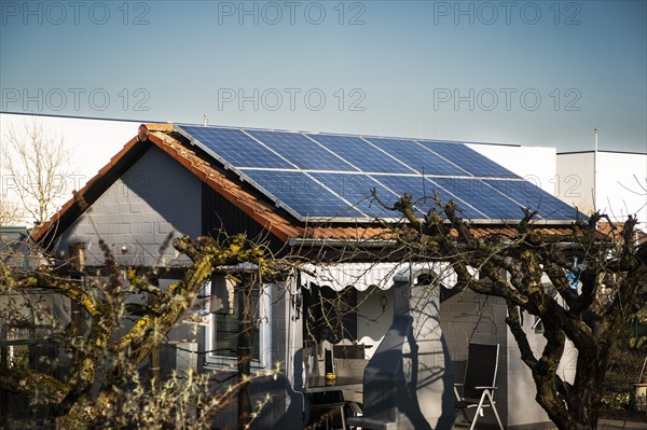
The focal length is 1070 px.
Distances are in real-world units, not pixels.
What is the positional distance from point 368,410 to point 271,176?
4.69 metres

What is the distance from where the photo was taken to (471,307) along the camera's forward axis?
16.5 m

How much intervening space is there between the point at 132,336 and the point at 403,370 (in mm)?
4084

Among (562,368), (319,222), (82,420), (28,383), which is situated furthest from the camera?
(562,368)

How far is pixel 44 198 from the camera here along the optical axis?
115ft

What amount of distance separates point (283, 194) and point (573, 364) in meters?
5.53

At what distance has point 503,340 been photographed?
15531mm

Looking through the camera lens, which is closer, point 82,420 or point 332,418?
point 82,420

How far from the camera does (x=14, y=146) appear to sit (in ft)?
118

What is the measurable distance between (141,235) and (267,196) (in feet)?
10.1

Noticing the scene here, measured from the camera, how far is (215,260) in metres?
9.02

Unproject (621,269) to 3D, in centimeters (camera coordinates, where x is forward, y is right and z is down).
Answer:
(932, 260, 48)

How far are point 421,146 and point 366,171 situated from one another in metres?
3.34

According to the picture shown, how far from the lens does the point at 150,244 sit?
16203 mm

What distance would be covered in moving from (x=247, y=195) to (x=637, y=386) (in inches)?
270

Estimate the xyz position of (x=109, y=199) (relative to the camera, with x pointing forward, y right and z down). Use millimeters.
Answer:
(17391, -3486, -246)

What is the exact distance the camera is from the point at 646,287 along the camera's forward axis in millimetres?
11320

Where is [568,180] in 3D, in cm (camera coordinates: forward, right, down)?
(5050, 1160, -163)

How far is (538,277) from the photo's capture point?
932 cm

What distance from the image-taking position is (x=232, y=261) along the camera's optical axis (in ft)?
30.7

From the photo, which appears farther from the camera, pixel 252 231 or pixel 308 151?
pixel 308 151

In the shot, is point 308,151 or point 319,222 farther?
point 308,151

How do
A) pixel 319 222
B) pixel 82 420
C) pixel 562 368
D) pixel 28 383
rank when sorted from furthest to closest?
pixel 562 368, pixel 319 222, pixel 28 383, pixel 82 420
